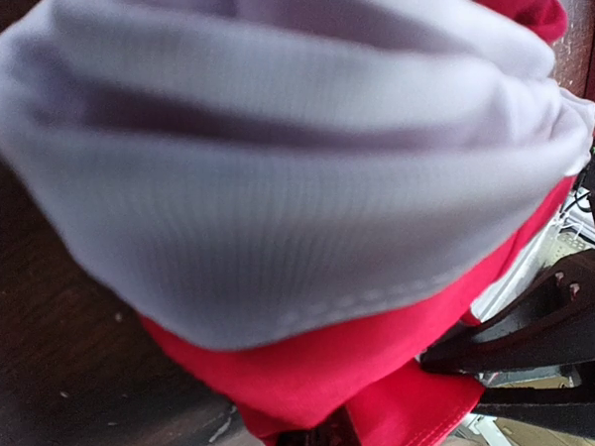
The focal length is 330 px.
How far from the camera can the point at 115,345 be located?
46mm

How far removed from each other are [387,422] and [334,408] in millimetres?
30

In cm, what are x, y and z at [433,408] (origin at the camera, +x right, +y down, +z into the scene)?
(4.4, 6.1, 9.1)

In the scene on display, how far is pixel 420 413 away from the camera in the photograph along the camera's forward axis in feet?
0.296

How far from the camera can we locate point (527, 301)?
0.361 feet

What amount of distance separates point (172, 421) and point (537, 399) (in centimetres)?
11.0

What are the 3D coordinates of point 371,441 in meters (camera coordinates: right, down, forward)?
(0.022, 0.067, 0.085)

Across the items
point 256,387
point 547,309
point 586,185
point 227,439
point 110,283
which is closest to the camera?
point 110,283

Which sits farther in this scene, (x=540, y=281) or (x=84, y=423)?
(x=540, y=281)

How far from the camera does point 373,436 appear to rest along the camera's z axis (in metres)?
0.086

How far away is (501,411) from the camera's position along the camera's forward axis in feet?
0.287

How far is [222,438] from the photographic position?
0.267 feet

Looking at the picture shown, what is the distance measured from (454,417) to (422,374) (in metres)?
0.021

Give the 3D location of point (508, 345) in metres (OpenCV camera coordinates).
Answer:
(0.067, 0.039, 0.087)

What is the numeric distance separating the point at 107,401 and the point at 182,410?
20mm

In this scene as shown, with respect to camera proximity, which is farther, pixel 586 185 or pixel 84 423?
pixel 586 185

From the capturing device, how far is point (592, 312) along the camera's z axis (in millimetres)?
65

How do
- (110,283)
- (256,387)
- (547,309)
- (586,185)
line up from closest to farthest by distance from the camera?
(110,283), (256,387), (547,309), (586,185)

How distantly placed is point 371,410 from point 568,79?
0.722 feet

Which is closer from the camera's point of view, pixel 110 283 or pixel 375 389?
pixel 110 283

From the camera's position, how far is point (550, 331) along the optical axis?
7.5 centimetres

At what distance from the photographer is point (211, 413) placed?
0.072 m

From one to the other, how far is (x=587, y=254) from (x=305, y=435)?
129 mm
